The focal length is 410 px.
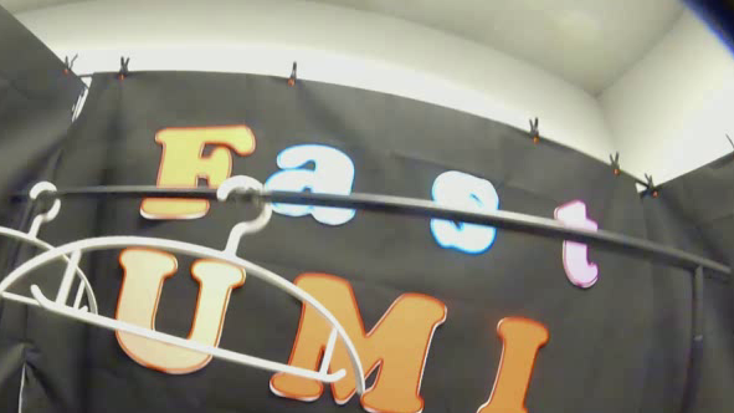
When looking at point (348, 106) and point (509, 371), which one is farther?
point (348, 106)

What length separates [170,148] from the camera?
100.8 cm

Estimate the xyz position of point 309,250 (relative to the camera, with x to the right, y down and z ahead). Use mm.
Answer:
(-131, 115, 901)

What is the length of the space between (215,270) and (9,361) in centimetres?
61.4

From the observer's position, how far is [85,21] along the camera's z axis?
6.432 ft

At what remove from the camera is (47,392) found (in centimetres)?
64.9

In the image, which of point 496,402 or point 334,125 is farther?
point 334,125

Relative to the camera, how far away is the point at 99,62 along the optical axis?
1.165 metres

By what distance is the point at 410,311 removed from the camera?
85.6 centimetres

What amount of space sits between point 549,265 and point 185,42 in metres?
2.064

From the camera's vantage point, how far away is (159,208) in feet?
3.037

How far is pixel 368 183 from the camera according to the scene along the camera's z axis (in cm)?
102.0

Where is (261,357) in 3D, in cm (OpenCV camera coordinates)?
(-22.0, 37.1, 77.9)

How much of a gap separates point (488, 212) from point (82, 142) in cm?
115.5

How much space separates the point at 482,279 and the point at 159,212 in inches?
32.82

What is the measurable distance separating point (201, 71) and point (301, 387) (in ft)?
3.672

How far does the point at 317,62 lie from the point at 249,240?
4.541 ft

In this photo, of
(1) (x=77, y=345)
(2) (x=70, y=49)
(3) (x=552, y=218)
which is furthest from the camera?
(2) (x=70, y=49)

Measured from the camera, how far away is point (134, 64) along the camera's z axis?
118.5cm

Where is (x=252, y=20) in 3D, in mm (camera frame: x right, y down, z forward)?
(-516, -1250, 2019)

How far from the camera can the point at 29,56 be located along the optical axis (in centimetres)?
80.8

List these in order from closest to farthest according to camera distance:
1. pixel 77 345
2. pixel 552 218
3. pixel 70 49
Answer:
pixel 77 345 → pixel 552 218 → pixel 70 49

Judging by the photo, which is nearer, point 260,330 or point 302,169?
point 260,330
